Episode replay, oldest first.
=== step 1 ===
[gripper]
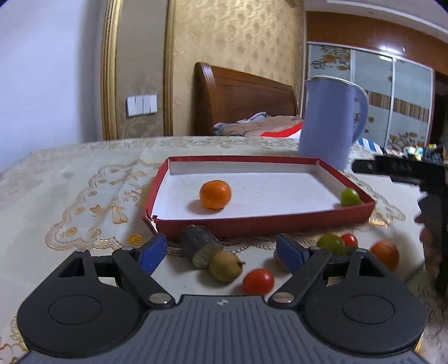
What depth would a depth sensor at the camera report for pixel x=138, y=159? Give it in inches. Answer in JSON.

{"value_in": 18.3}

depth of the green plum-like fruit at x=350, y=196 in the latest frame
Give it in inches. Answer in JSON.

{"value_in": 11.3}

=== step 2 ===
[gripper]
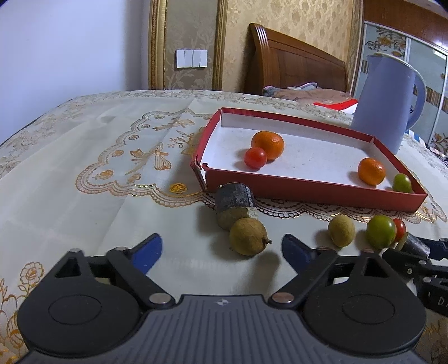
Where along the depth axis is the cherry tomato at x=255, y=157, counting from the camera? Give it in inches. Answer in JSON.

{"value_in": 9.7}

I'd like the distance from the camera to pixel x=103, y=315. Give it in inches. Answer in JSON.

{"value_in": 1.8}

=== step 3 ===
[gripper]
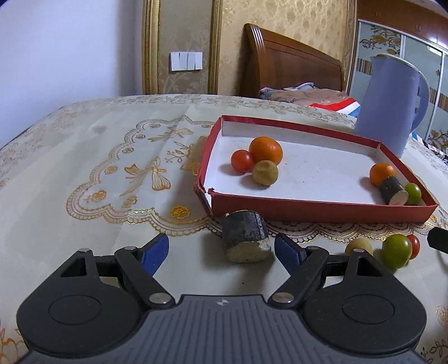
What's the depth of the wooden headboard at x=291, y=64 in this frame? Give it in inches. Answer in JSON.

{"value_in": 50.4}

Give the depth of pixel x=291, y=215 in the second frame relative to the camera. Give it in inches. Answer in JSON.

{"value_in": 7.8}

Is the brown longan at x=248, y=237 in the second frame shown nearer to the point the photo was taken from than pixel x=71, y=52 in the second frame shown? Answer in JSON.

{"value": true}

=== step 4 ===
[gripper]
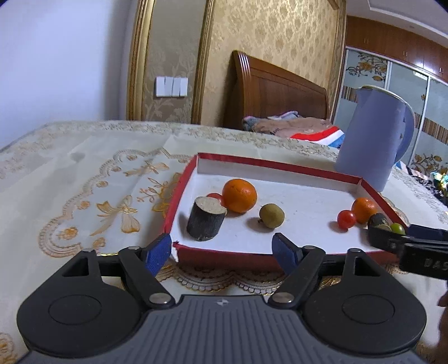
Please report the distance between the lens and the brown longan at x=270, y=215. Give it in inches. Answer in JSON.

{"value_in": 9.1}

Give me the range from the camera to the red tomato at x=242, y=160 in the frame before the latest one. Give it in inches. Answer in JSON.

{"value_in": 9.5}

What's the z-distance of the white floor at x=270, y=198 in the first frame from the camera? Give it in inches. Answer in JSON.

{"value_in": 12.8}

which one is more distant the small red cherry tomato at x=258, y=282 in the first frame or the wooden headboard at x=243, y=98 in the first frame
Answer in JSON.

{"value": "wooden headboard"}

